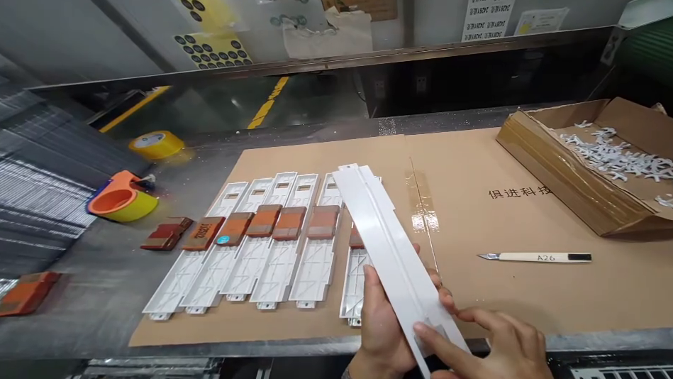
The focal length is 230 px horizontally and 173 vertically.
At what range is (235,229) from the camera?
45.9cm

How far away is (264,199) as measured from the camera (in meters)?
0.522

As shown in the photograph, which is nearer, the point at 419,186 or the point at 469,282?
the point at 469,282

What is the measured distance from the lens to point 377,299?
20.7 centimetres

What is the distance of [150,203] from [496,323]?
722mm

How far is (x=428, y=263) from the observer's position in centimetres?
33.0

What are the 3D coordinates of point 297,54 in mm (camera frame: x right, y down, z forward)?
(-80, -401, 542)

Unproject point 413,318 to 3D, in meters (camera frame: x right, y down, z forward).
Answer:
(0.073, 0.161, 0.198)

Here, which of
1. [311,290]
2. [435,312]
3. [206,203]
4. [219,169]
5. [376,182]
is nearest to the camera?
[435,312]

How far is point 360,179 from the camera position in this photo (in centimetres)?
28.3

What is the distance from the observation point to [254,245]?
44.6 cm

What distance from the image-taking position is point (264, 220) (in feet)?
1.495

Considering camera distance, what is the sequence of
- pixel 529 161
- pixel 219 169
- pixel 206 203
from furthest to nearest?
pixel 219 169 → pixel 206 203 → pixel 529 161

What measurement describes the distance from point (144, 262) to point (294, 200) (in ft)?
1.009

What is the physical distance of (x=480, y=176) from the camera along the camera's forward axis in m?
0.417

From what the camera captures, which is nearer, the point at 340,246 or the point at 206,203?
the point at 340,246

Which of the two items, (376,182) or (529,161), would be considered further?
(529,161)

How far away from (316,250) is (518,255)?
0.324 m

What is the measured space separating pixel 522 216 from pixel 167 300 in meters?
0.611

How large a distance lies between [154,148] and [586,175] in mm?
1011

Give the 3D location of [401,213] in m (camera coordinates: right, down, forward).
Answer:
(0.121, 0.059, 0.400)

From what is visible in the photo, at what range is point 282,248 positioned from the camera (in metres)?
0.420

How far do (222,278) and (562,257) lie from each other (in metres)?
0.539
